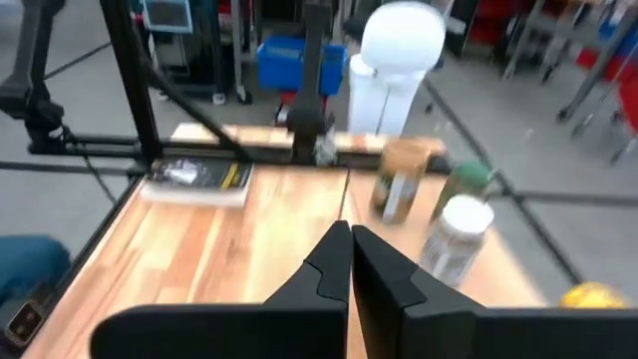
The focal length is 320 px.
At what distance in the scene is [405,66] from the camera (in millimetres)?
1763

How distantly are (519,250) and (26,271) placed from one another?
1903 millimetres

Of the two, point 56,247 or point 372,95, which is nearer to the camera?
point 56,247

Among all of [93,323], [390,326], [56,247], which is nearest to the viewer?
[390,326]

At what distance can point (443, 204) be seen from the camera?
431 millimetres

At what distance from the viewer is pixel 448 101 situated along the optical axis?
3165 millimetres

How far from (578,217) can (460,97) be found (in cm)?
173.1

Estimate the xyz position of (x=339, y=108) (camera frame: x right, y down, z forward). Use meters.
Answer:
(0.153, -0.625, 2.703)

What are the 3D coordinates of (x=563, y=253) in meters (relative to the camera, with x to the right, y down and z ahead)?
(1.268, 0.369, 1.676)

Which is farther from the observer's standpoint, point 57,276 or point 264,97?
point 264,97

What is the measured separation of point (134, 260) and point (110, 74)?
3.124 m

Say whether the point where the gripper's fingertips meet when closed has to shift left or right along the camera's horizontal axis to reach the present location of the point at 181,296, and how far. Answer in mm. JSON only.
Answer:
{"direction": "left", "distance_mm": 227}

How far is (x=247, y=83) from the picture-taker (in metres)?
2.917

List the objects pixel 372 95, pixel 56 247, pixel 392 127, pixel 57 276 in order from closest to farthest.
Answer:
pixel 57 276
pixel 56 247
pixel 372 95
pixel 392 127

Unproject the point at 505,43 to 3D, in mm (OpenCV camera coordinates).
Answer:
(2362, -1787, 4103)

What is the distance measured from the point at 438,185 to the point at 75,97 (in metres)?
3.022

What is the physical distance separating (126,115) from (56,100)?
60.6 cm

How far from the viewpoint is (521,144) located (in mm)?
2600

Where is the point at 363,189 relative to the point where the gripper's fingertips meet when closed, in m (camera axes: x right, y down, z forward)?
(0.056, -0.008, 0.405)

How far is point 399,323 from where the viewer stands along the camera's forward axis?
60mm

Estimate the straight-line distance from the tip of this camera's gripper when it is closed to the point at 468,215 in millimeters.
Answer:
251

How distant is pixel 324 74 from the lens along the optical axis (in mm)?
2079

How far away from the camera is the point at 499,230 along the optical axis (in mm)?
1775

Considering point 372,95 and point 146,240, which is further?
point 372,95

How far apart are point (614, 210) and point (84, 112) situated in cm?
367.5

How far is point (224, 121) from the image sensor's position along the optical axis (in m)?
2.438

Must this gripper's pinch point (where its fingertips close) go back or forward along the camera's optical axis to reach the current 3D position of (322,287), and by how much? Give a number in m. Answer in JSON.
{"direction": "back", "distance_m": 0.045}
